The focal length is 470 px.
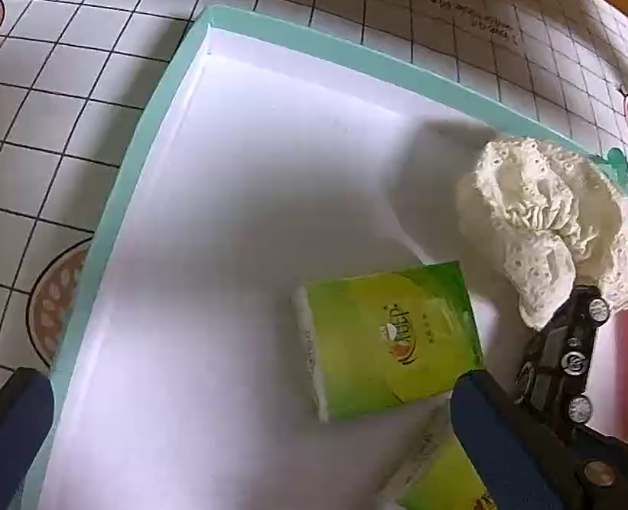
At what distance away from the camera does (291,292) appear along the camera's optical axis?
177mm

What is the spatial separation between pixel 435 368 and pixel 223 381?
0.07 m

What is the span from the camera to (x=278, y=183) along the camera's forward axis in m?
0.19

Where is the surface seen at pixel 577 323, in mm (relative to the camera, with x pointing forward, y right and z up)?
(179, 114, -30)

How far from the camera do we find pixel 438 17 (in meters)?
0.26

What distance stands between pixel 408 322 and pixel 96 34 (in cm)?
19.2

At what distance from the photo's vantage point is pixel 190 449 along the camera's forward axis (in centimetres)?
14.9

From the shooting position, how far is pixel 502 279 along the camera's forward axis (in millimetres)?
208

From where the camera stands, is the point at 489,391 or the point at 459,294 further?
the point at 459,294

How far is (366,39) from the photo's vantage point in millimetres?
236

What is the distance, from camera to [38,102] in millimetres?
174

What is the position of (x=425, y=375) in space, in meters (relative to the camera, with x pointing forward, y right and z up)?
(0.157, 0.040, -0.042)

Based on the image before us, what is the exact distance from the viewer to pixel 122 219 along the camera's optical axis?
0.15 meters

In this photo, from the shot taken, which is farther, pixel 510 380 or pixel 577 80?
pixel 577 80

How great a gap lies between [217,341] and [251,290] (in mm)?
23

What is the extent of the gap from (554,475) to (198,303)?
0.13 m

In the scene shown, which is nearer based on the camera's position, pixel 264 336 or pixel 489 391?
pixel 489 391

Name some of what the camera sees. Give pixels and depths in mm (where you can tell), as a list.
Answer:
- cream lace cloth (543,211)
- black toy car (558,364): 173 mm
